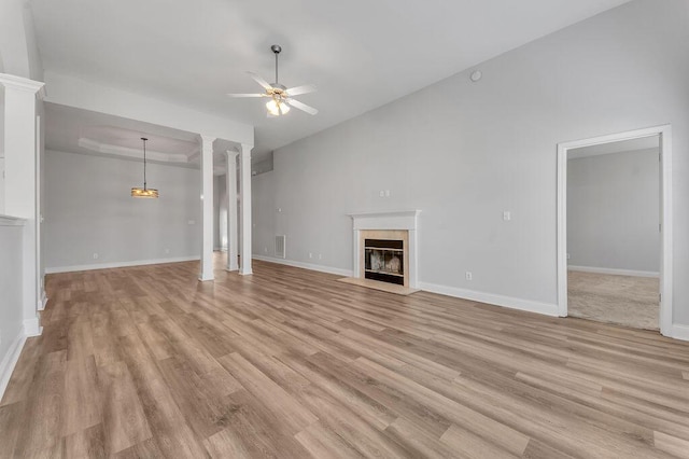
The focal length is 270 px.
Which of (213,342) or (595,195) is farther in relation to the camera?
(595,195)

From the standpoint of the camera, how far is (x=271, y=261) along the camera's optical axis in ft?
27.9

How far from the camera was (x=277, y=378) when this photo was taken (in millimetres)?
2004

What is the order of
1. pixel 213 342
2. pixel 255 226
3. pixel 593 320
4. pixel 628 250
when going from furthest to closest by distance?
pixel 255 226 > pixel 628 250 > pixel 593 320 > pixel 213 342

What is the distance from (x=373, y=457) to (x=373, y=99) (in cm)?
519

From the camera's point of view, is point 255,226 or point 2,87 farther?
point 255,226

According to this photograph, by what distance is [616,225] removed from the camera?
21.8 feet

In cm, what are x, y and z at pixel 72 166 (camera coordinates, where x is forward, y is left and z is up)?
(710, 704, 163)

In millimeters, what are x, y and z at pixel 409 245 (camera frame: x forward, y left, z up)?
(4883, -1160, -278)

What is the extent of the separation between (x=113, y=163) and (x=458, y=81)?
893 cm

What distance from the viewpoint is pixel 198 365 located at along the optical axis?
7.19ft

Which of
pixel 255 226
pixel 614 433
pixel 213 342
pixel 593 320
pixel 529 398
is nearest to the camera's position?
pixel 614 433

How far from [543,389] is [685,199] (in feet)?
8.48

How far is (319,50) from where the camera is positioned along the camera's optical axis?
3641 mm

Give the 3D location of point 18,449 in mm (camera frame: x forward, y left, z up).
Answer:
(1345, 1597, -1080)

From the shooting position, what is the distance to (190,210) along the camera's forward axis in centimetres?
907

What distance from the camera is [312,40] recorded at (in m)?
3.45

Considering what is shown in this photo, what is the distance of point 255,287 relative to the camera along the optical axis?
5.03m

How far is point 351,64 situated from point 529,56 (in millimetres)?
2354

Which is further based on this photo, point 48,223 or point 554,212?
point 48,223

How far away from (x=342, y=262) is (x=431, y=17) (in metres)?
4.59

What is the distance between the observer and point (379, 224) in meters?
5.38

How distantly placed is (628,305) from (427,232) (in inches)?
114
